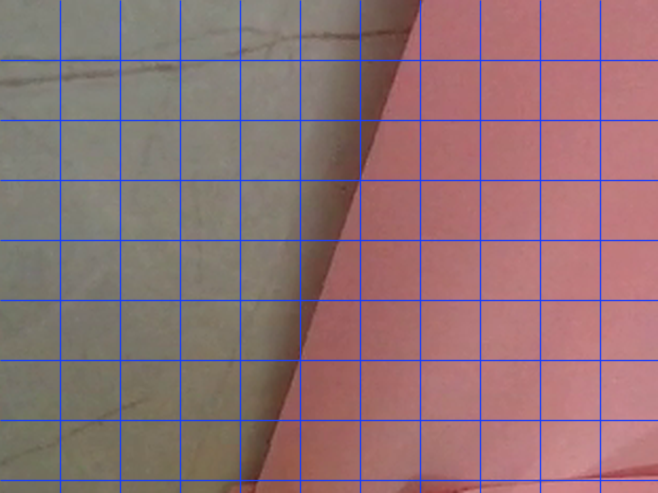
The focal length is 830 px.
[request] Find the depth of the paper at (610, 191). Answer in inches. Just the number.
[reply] 4.0
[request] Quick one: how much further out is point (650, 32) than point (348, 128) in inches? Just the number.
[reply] 0.8
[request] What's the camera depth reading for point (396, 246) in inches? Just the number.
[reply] 3.3
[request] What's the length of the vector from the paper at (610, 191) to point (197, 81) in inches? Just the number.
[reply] 2.2
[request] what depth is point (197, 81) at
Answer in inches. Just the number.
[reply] 2.7
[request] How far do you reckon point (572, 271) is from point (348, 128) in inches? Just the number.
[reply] 1.5
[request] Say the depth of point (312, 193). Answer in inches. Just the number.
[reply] 3.0
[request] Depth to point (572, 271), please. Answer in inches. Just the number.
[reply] 4.0
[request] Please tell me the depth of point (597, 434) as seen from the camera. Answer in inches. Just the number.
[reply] 4.4
